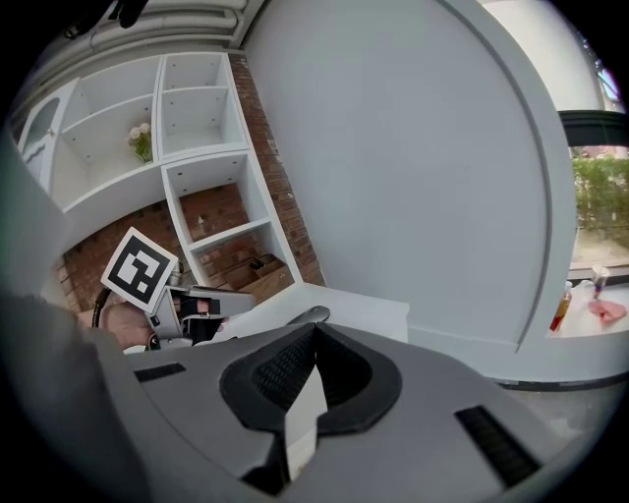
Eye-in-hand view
<question>Depth check: which is nearer the camera, the spot at <279, 226> or the spot at <387, 291>? Answer in a sentence.</question>
<answer>Depth-wise, of the spot at <279, 226> and the spot at <387, 291>, the nearer is the spot at <279, 226>.</answer>
<question>Could you estimate how far the spot at <259, 343> is from the camera? Answer in a sentence.</question>
<answer>Looking through the camera, the spot at <259, 343> is about 73 millimetres away.</answer>
<question>how far apart the spot at <422, 247> and the spot at <387, 291>
Answer in a sentence.</question>
<answer>The straight-line distance between the spot at <422, 247> and the spot at <387, 291> is 282 millimetres.</answer>
<question>Compare the spot at <401, 196> with the spot at <314, 157>: which one is closer to the camera? Answer in a sentence.</question>
<answer>The nearer to the camera, of the spot at <401, 196> and the spot at <314, 157>, is the spot at <401, 196>.</answer>
<question>What depth does the camera see the spot at <436, 272> at? Answer in a sentence.</question>
<answer>The spot at <436, 272> is at a depth of 454 millimetres.</answer>
<question>From the viewpoint of this shot, is the spot at <422, 247> under 300 millimetres away? Return a boolean.</question>
<answer>False</answer>
<question>Any idea how far the spot at <436, 272> is from the spot at <259, 343>? Answer in a sentence.</question>
<answer>The distance of the spot at <436, 272> from the spot at <259, 343> is about 608 millimetres.</answer>
